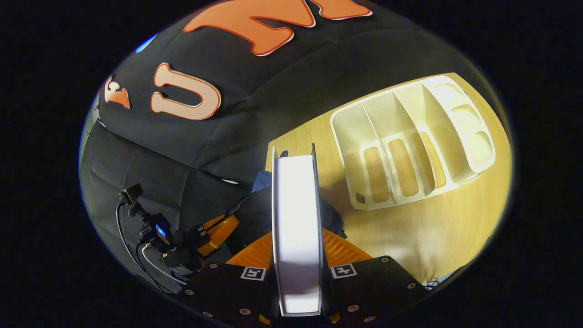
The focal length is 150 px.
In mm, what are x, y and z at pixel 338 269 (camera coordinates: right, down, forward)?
(28, 68, 63)

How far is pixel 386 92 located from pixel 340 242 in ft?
1.040

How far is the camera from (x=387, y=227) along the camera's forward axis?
30.0 cm

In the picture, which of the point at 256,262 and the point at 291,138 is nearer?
the point at 256,262

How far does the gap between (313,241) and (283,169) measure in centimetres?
7.6

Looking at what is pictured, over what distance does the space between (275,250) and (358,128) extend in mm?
357

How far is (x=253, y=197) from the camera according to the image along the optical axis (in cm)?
28.1

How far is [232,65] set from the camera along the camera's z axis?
266 millimetres

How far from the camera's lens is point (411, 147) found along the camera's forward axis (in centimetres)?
30.3

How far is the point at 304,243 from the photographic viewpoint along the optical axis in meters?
0.104

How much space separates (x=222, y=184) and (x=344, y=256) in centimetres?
86.4

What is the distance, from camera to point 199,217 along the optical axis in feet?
2.755

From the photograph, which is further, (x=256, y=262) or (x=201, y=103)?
(x=201, y=103)

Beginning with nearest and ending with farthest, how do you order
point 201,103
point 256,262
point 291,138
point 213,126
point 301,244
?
point 256,262 → point 301,244 → point 201,103 → point 213,126 → point 291,138

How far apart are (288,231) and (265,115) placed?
0.517 metres

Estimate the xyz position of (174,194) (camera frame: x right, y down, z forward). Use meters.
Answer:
(-0.722, 0.188, 0.658)

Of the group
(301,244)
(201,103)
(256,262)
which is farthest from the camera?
(201,103)

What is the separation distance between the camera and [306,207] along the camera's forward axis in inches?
4.62

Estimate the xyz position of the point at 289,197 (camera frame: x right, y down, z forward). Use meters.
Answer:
(-0.002, 0.029, 0.122)

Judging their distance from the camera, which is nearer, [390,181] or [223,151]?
[390,181]

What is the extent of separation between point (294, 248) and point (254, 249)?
3.3 centimetres

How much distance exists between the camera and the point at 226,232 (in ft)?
0.731

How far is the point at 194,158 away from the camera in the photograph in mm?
699
